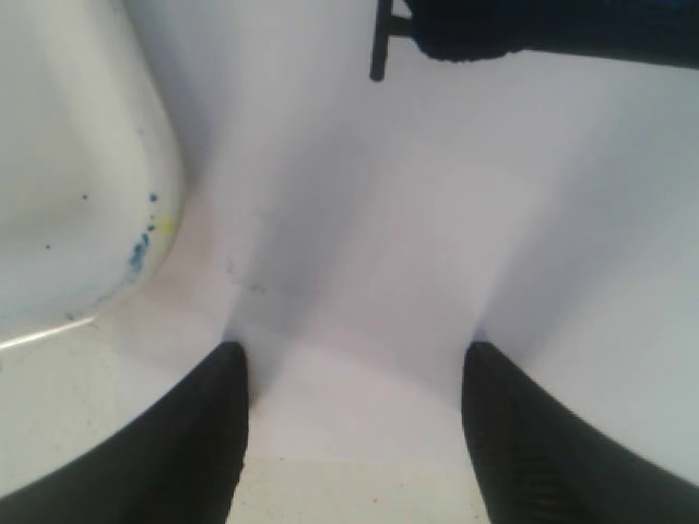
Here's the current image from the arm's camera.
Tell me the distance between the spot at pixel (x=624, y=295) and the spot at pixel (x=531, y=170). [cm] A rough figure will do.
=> About 3 cm.
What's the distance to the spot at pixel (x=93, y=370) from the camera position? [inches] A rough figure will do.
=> About 5 in.
